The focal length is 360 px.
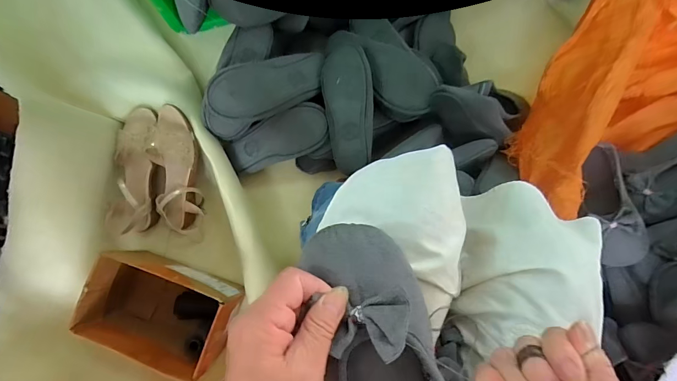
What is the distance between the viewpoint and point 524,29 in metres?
0.916

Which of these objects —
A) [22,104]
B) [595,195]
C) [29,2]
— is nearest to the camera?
[22,104]

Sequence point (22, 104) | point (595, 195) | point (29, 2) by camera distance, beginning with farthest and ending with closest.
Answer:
point (29, 2)
point (595, 195)
point (22, 104)

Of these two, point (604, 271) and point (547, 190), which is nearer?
point (547, 190)

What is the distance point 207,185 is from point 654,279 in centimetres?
84.8

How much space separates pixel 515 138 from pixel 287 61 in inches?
18.00

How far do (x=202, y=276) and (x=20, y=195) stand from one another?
12.59 inches

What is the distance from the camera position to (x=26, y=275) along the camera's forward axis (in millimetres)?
616

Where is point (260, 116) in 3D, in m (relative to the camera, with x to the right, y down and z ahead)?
(-0.148, -0.139, 0.683)

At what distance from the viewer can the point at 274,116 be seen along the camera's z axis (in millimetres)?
703

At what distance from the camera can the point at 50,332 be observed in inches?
24.96

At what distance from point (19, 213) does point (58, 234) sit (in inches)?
2.65

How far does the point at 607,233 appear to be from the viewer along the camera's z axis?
62.5 cm

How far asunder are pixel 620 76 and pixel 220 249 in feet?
2.774

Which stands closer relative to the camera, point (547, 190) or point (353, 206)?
point (353, 206)

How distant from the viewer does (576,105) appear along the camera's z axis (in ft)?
2.162

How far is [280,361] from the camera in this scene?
0.218 meters

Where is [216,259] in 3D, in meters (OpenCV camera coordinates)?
(-0.266, 0.149, 0.792)

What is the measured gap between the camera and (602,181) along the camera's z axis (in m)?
0.690

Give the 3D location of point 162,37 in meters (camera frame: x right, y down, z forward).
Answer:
(-0.390, -0.338, 0.803)

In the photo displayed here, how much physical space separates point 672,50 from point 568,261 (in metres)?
0.767

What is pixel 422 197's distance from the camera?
31.3 centimetres
